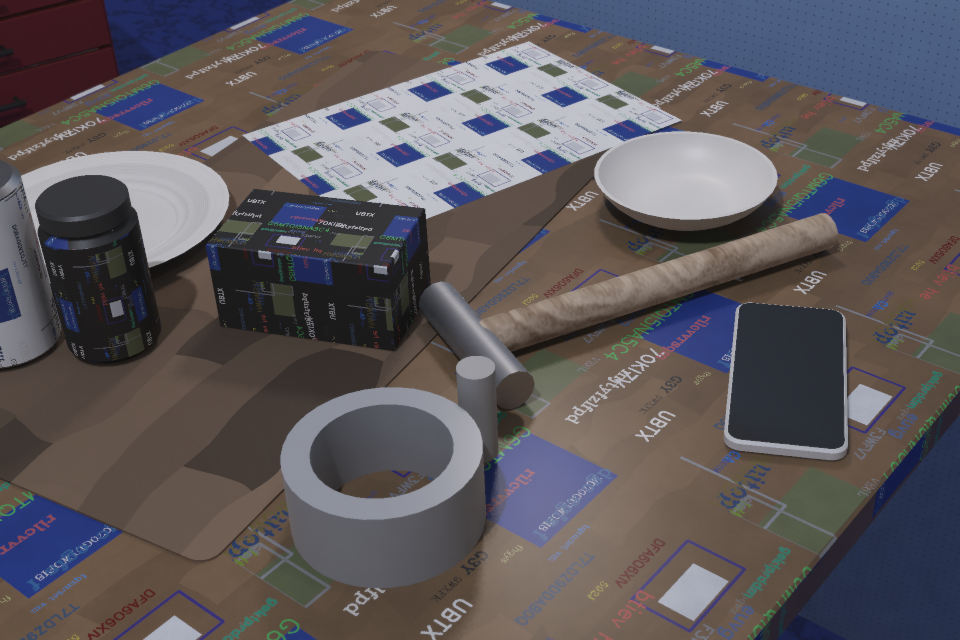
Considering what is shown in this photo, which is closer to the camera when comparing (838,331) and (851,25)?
(838,331)

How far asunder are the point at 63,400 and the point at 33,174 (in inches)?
10.98

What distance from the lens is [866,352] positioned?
837 millimetres

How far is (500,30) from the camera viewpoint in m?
1.274

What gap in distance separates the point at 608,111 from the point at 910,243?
0.960 feet

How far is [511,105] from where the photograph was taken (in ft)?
3.732

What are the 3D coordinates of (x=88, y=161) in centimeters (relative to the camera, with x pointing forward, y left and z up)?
(105.1, 30.7, 12.4)

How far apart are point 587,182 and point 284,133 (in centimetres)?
26.4

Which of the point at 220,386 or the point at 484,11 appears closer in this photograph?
the point at 220,386

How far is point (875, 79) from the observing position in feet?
4.140

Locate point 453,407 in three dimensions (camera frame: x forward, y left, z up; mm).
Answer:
(731, 14, -48)

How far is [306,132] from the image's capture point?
1.111 metres

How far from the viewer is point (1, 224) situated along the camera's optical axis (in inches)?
31.54

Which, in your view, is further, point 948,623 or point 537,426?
point 948,623

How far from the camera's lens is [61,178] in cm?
103.7

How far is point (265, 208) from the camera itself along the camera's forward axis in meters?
0.882

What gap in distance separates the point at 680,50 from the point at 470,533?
0.820 m
